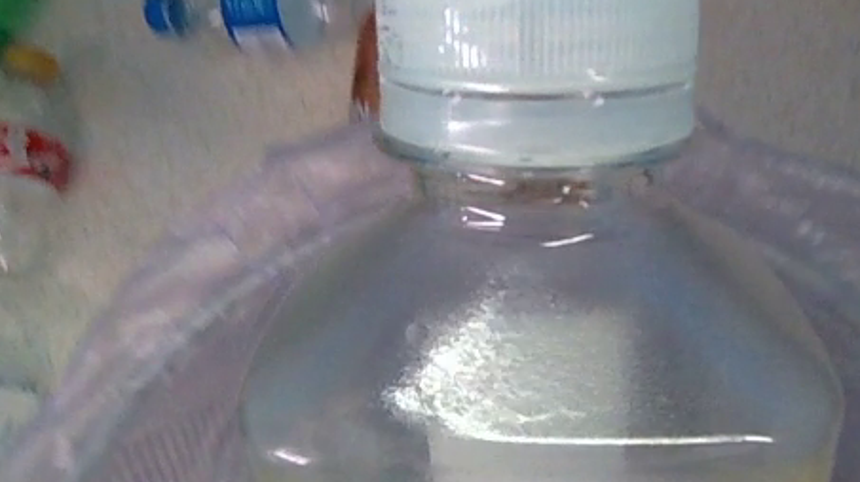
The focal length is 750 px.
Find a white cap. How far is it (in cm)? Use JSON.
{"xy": [507, 18], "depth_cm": 6.3}
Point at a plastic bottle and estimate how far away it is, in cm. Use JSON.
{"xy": [285, 6], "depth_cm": 46.7}
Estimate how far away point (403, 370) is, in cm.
6.4
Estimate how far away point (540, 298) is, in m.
0.068
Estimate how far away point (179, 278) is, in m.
0.195
